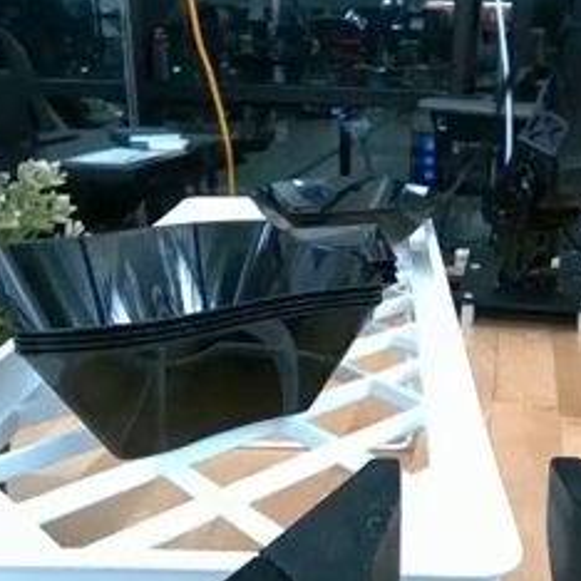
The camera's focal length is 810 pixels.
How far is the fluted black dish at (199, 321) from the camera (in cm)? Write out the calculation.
True size ≈ 8.0 cm
Edges: (24, 356), (372, 317)
Size in the image = sqrt((372 - 24)^2 + (356 - 317)^2) = 350 px
Distance from the camera = focal length * true size / size in the image = 810 * 8.0 / 350 = 18.5 cm
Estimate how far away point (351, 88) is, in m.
3.236
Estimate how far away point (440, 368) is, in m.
0.229
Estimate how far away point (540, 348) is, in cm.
68.6
